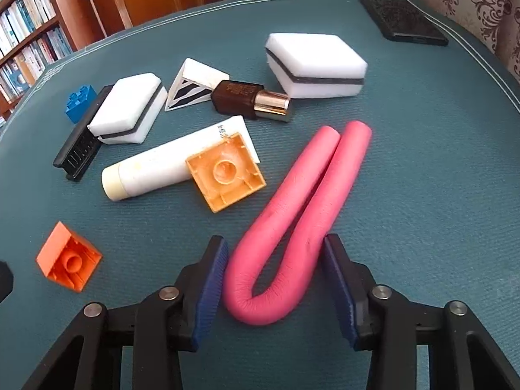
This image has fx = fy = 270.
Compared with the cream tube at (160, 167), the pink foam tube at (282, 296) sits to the right in the photo.
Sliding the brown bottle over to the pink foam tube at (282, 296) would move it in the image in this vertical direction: down.
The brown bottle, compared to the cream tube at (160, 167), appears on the right side in the image.
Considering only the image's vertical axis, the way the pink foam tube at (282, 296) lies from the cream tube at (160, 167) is down.
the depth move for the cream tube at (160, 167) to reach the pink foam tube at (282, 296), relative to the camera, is closer
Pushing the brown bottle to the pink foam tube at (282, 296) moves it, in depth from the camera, closer
